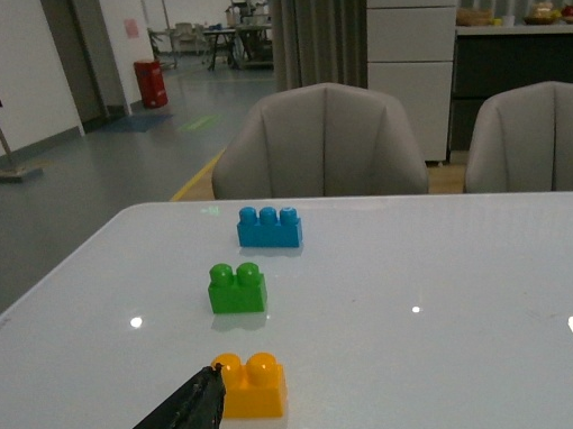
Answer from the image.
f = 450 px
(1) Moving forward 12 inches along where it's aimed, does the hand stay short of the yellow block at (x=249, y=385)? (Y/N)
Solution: N.
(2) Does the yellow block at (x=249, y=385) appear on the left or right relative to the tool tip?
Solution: left
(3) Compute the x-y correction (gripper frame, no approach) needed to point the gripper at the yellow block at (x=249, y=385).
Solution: 3.9 inches left, 8.6 inches down.
